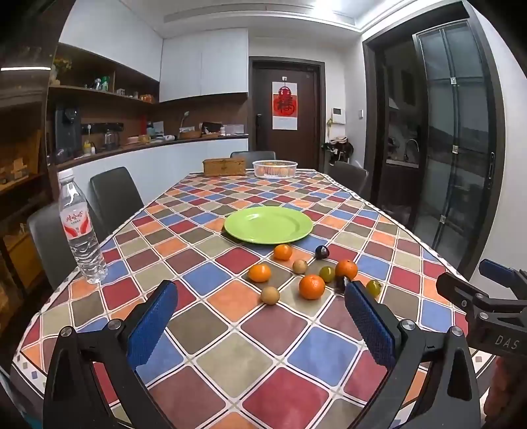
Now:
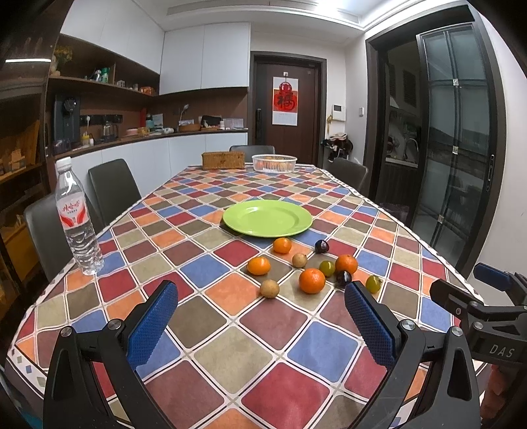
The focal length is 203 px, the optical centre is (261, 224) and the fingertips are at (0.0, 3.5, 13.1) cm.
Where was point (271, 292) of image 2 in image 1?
[272, 298]
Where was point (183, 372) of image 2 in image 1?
[185, 377]
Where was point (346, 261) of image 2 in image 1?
[346, 266]
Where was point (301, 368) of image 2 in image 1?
[301, 372]
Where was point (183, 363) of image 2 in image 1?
[186, 369]
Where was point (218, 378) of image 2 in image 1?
[220, 382]
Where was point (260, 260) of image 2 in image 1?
[261, 267]
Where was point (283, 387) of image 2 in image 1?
[284, 391]
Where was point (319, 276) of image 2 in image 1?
[319, 282]
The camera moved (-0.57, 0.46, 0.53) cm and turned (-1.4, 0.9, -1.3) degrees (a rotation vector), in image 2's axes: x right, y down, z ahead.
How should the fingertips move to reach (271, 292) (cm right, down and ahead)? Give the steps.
Match in image 1: (272, 298)
Lens distortion: small
Corrected for the turn = (272, 298) rotated by (1.4, -0.9, 1.3) degrees = (267, 293)
Disparity in x = 267 − 271 = -4 px, too small to triangulate
Depth by eye ≈ 27.2 cm
Right of the camera ≈ 1.5 cm
Down from the camera ≈ 9.4 cm
Offset = (right, down, depth) − fingertips = (1.5, 9.4, 27.2) − (0.0, 3.5, 13.1) = (1.5, 5.9, 14.1) cm
Is that point where the fingertips would close? no
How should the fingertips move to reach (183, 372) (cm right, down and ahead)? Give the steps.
Match in image 1: (185, 377)
Lens distortion: too large to triangulate
Depth by eye ≈ 16.5 cm
Right of the camera ≈ -8.5 cm
Down from the camera ≈ 16.0 cm
Offset = (right, down, depth) − fingertips = (-8.5, 16.0, 16.5) − (0.0, 3.5, 13.1) = (-8.5, 12.5, 3.4) cm
Is that point where the fingertips would close? no
